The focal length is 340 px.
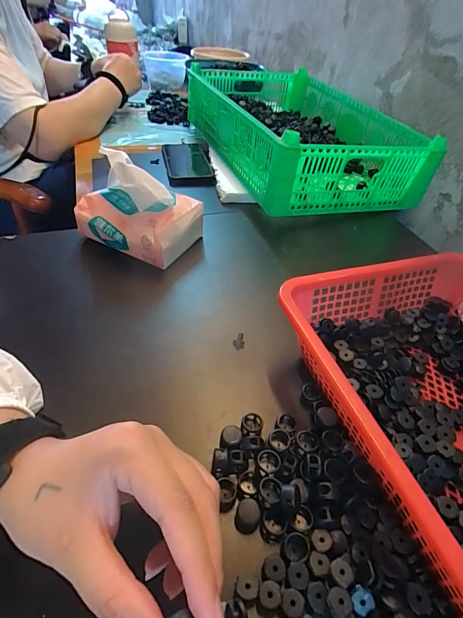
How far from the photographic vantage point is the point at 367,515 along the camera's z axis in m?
0.231

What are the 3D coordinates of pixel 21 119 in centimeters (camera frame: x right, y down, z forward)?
(-37.1, -33.4, 60.4)

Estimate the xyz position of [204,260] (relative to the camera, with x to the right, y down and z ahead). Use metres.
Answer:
(-0.035, -0.063, 0.443)

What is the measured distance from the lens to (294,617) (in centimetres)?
19.1

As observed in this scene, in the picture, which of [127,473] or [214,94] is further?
[214,94]

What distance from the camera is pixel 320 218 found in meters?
0.525

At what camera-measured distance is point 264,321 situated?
0.364 metres

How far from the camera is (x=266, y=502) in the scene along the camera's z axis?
226 millimetres

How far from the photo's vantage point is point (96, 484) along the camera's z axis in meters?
0.161

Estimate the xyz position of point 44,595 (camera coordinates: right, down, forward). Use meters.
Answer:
(-0.107, 0.163, 0.195)

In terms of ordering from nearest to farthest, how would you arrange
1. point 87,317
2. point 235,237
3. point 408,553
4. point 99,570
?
point 99,570 → point 408,553 → point 87,317 → point 235,237

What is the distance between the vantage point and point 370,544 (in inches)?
8.50

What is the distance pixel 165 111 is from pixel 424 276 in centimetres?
76.8

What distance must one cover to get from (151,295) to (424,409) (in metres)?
0.291

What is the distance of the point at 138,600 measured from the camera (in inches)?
5.47

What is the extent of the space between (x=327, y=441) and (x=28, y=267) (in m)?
0.378

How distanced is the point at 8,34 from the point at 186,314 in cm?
81.8

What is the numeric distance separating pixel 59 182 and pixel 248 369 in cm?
77.5

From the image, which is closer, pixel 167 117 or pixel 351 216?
pixel 351 216

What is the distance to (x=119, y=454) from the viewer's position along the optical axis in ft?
0.536

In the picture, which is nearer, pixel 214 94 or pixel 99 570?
pixel 99 570

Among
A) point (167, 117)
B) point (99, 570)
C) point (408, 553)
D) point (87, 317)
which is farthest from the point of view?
point (167, 117)

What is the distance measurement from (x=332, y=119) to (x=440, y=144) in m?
0.284
